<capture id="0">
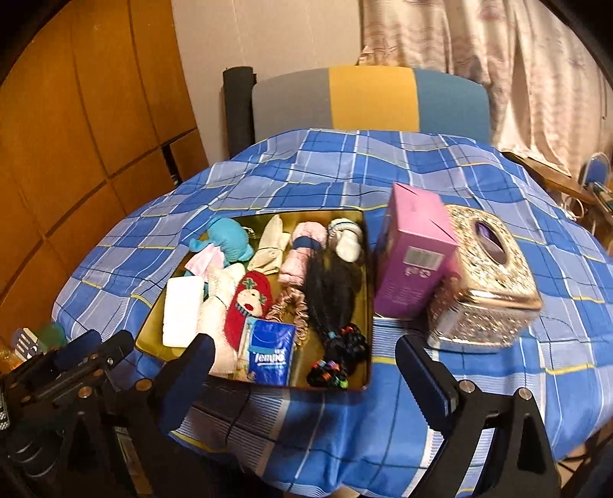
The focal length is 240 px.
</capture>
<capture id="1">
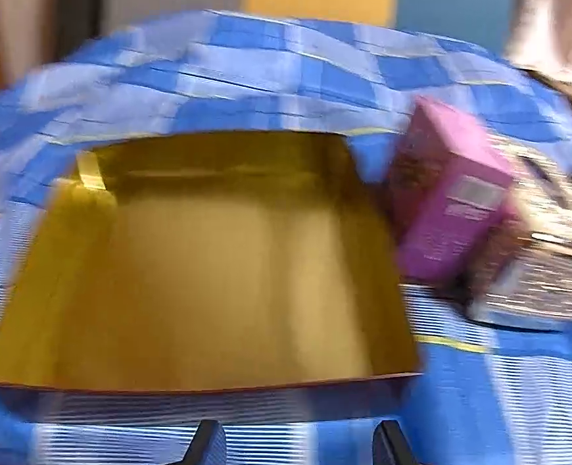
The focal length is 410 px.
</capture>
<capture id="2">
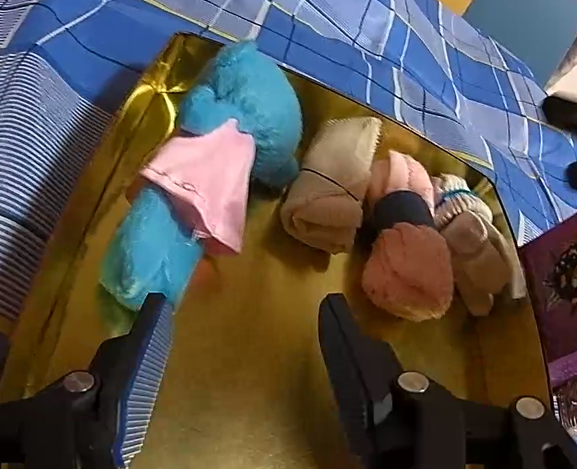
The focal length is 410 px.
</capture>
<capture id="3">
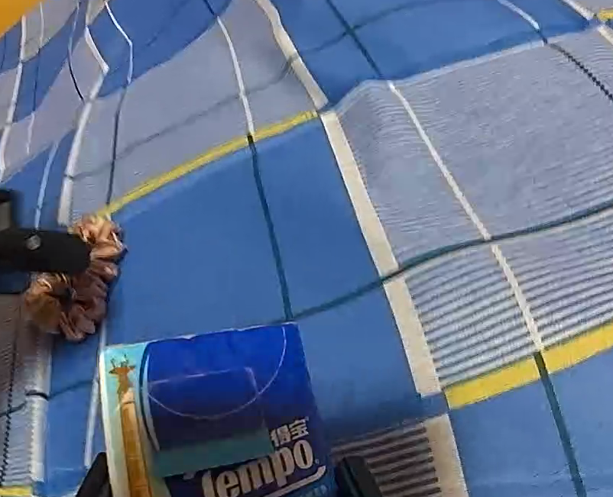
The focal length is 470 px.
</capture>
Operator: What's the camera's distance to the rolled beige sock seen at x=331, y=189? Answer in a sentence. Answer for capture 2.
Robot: The camera depth at the rolled beige sock seen at x=331, y=189 is 243 millimeters.
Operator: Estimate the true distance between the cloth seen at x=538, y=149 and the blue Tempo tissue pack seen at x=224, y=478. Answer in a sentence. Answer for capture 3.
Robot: The cloth seen at x=538, y=149 and the blue Tempo tissue pack seen at x=224, y=478 sit about 171 millimeters from each other.
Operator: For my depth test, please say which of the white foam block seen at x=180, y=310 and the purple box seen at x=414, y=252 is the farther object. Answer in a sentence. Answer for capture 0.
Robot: Of the pair the white foam block seen at x=180, y=310 and the purple box seen at x=414, y=252, the one farther out is the white foam block.
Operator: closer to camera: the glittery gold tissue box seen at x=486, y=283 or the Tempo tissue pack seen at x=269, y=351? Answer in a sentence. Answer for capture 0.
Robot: In the comparison between the glittery gold tissue box seen at x=486, y=283 and the Tempo tissue pack seen at x=269, y=351, the closer to the camera is the glittery gold tissue box.
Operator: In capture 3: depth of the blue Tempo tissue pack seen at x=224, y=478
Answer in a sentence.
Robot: The blue Tempo tissue pack seen at x=224, y=478 is at a depth of 90 millimeters.
